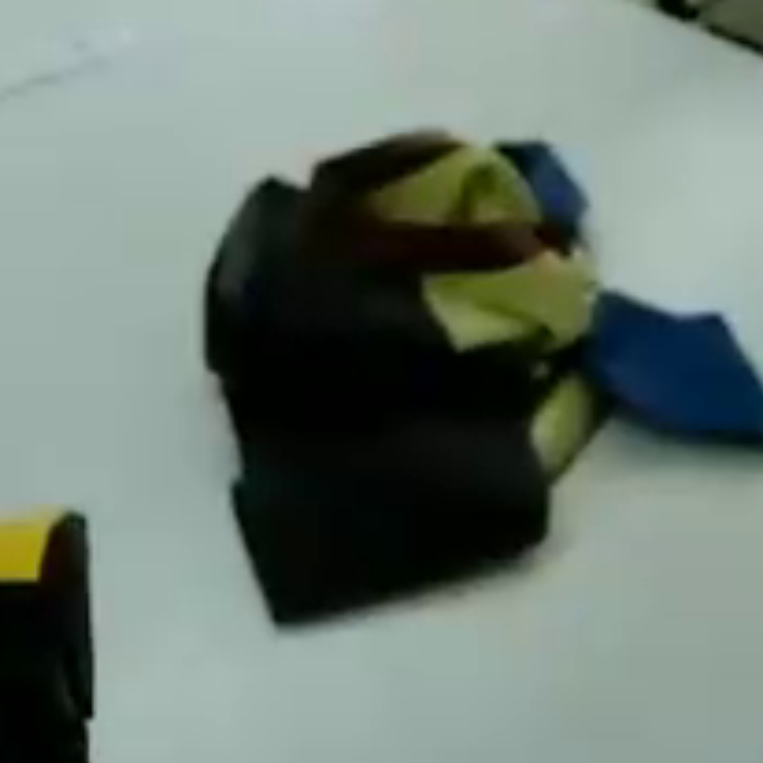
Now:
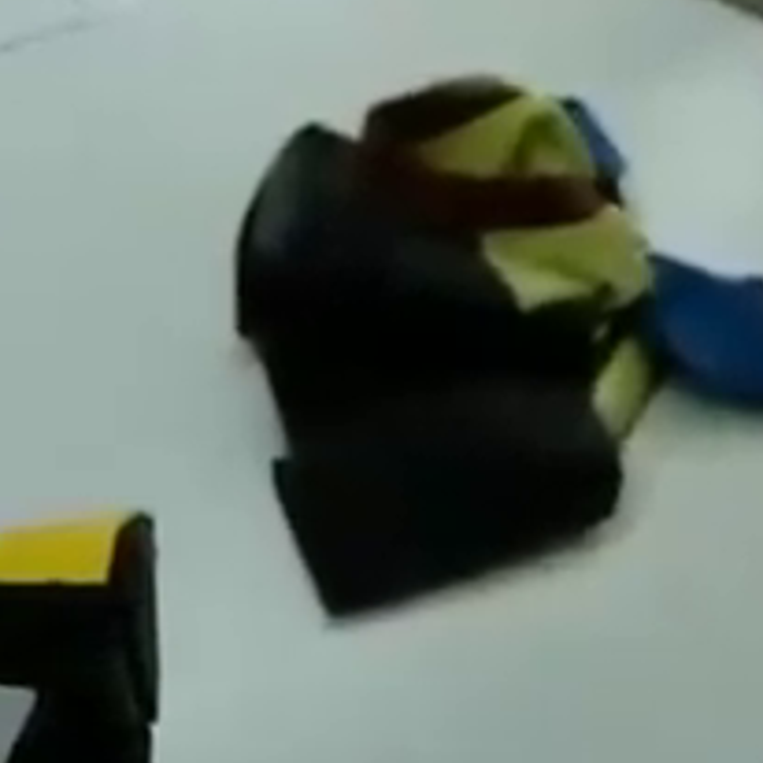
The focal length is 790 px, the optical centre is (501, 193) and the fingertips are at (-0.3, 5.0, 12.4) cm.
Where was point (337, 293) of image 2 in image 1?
[290, 333]
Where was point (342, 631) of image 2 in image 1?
[289, 641]
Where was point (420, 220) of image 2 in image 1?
[366, 265]
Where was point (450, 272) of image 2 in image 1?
[392, 314]
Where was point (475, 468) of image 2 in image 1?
[413, 497]
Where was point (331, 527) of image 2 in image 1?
[281, 548]
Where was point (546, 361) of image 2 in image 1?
[483, 400]
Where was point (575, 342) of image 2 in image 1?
[514, 381]
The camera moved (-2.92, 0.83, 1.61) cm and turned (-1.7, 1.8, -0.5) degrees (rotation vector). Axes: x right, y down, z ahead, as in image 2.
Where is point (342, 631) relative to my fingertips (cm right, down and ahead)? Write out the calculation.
Same point in image 1: (289, 641)
Lens distortion: too large to triangulate
Depth: about 19.8 cm
Right of the camera: about -4.5 cm
Down from the camera: about 12.5 cm
From the fingertips = (right, down, depth) - fingertips = (-4.5, 12.5, 19.8) - (-0.3, 5.0, 12.4) = (-4.2, 7.5, 7.4) cm
Would closing now pinch that exact spot? no
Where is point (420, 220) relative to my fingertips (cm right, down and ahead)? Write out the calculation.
Same point in image 1: (366, 265)
Lens distortion: small
Corrected for the turn = (366, 265) rotated by (1.7, -1.8, 0.5) degrees = (340, 240)
Disparity in x = 340 - 420 = -80 px
Pixels from centre = 340 - 501 = -161 px
Depth = (focal length * move right - pixels from centre * move ahead) / disparity = (790 * (-2.92) - (-161) * 1.61) / (-80) = (-2306.8 - (-259.21)) / (-80) = -2047.59 / (-80) = 25.6 cm
Right of the camera = (x - centre x) * depth / focal length = (420 - 501) * 25.6 / 790 = -2.6 cm
Down from the camera = (y - centre y) * depth / focal length = (220 - 193) * 25.6 / 790 = 0.9 cm
From the fingertips = (right, down, depth) - fingertips = (-2.6, 0.9, 25.6) - (-0.3, 5.0, 12.4) = (-2.3, -4.1, 13.2) cm
Would closing now pinch that exact spot? no
